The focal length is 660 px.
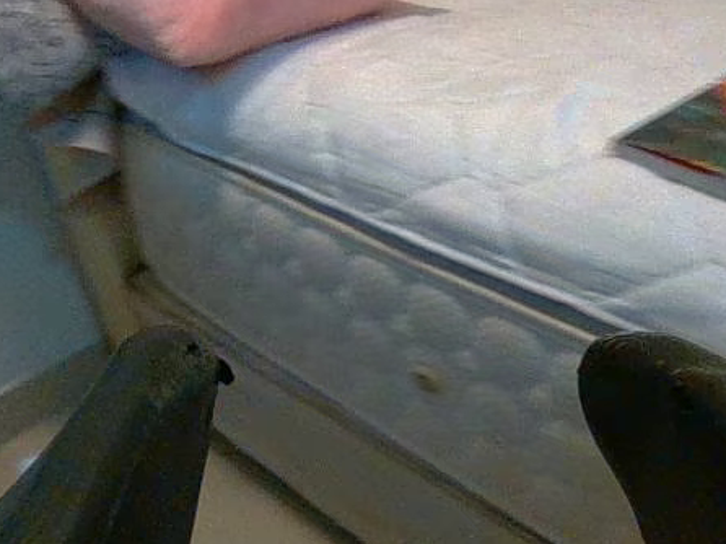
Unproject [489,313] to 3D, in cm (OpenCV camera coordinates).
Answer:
(8.9, 3.0, 47.0)

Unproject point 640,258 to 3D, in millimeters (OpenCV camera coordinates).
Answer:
(169, -8, 406)

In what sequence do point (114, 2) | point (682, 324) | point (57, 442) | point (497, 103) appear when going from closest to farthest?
point (57, 442) → point (682, 324) → point (497, 103) → point (114, 2)

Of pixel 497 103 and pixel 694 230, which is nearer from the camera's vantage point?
pixel 694 230

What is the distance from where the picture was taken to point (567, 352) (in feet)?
1.429

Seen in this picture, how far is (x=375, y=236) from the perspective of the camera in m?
0.532

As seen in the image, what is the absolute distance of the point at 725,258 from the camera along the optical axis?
1.261 feet

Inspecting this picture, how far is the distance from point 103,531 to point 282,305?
60.5 centimetres

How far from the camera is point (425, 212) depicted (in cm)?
49.9

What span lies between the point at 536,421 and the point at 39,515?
1.483 ft

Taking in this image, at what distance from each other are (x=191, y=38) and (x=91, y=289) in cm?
50.3

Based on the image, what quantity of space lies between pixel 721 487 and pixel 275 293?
60.4 cm

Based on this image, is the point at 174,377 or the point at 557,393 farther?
the point at 557,393

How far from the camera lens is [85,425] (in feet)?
0.231

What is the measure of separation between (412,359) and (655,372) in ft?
1.543

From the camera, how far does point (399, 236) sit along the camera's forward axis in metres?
0.512

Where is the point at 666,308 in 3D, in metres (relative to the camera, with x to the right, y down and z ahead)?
(0.179, 0.022, 0.391)

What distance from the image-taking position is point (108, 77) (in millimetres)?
755

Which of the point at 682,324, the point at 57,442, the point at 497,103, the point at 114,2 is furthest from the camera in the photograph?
the point at 114,2

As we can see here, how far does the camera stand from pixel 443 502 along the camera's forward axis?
0.609 m

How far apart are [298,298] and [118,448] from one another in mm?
570

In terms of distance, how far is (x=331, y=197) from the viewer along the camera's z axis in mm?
565

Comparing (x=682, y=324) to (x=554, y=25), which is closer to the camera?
(x=682, y=324)
